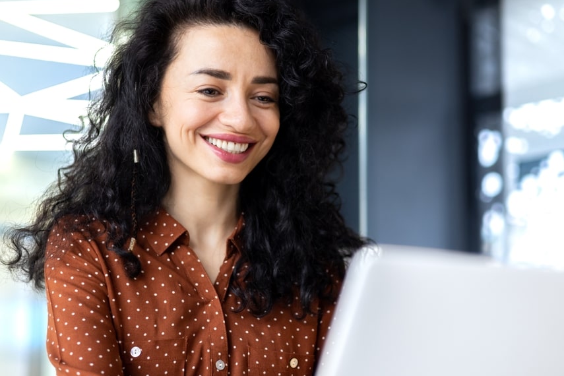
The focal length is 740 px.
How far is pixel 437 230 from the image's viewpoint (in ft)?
12.8

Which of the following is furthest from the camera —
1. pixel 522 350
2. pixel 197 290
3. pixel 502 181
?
pixel 502 181

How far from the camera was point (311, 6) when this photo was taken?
3.98 metres

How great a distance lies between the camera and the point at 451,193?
3.93m

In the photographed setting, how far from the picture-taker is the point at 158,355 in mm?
1426

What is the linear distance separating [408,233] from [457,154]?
0.51m

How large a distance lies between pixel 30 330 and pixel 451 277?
238 centimetres

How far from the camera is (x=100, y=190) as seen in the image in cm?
161

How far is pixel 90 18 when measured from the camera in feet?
9.36

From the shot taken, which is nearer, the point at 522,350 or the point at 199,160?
the point at 522,350

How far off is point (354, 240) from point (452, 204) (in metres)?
2.25

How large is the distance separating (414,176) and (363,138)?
1.11 feet

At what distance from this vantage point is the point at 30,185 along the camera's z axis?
8.66ft

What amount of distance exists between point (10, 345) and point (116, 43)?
121 centimetres

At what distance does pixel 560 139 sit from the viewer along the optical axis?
364 cm

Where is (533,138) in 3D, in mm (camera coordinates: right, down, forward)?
(1280, -250, 3749)

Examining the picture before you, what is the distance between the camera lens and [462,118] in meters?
3.98

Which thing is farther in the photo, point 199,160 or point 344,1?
point 344,1

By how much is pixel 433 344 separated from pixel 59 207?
1280mm

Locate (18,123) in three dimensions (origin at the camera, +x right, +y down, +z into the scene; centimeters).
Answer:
(-93, -23, 258)

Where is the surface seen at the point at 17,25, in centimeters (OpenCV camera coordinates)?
(-94, -58, 260)

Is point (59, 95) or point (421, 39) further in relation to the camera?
point (421, 39)

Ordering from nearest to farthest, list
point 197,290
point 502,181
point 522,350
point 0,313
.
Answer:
1. point 522,350
2. point 197,290
3. point 0,313
4. point 502,181
